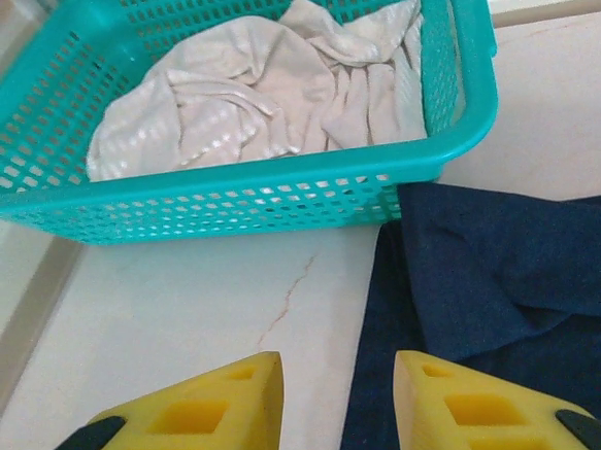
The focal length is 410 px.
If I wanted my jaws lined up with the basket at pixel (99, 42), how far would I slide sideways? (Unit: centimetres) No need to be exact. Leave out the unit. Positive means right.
-22

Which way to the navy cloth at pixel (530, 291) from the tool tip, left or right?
right

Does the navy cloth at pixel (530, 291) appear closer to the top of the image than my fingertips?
Yes.

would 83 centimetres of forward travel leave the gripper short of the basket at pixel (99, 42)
No.

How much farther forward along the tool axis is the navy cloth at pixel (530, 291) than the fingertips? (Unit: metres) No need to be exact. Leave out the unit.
0.11

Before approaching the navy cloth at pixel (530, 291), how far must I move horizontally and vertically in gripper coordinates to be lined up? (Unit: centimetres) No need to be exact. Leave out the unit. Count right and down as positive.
(10, 5)

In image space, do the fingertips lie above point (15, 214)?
No.

